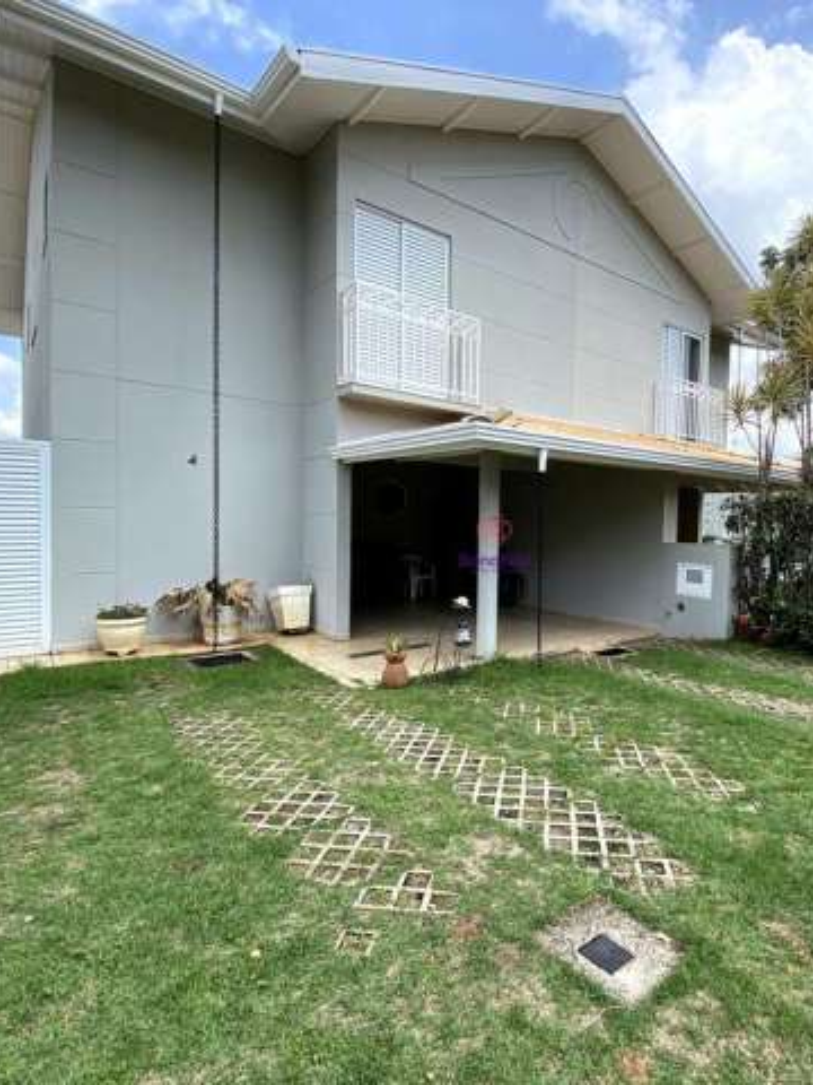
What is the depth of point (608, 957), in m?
2.588
